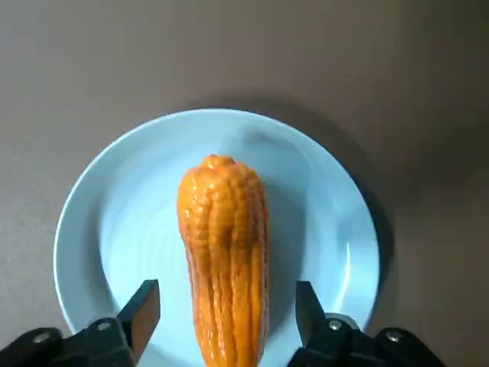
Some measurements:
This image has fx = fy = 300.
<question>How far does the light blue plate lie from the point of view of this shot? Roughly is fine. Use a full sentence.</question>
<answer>From where the picture was taken, the light blue plate is about 18 centimeters away.</answer>
